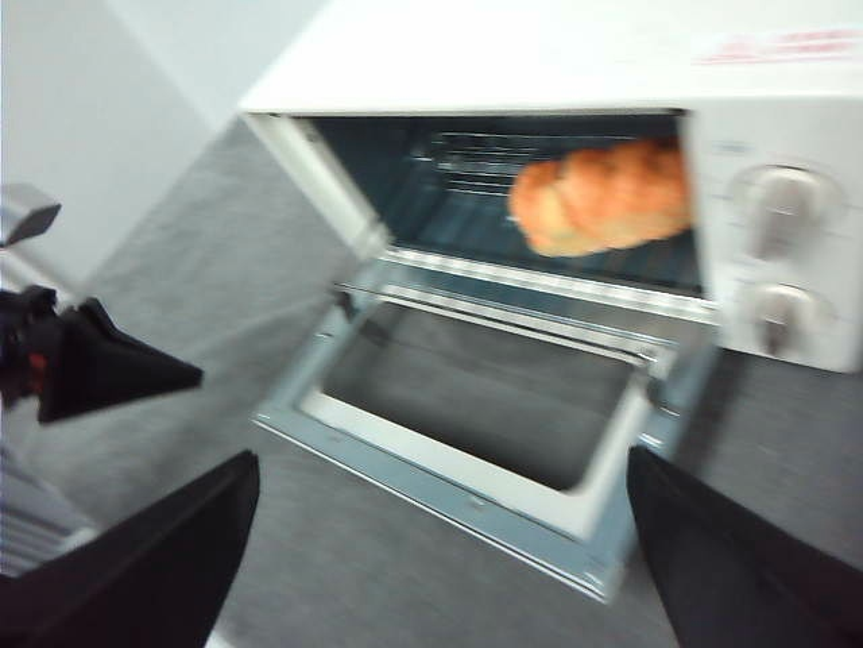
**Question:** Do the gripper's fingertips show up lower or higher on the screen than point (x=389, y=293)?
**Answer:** Lower.

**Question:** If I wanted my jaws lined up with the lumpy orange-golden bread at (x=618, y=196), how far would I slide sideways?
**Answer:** 3.7 in right.

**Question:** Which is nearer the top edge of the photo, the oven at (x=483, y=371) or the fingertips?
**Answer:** The oven at (x=483, y=371).

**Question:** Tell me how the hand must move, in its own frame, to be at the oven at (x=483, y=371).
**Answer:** 1.2 in right; 4.9 in down; 11.8 in forward.

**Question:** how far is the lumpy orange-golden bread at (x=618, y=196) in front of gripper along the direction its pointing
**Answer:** 8.8 in.

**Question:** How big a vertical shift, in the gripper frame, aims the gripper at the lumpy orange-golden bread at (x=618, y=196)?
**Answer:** 0.7 in up.

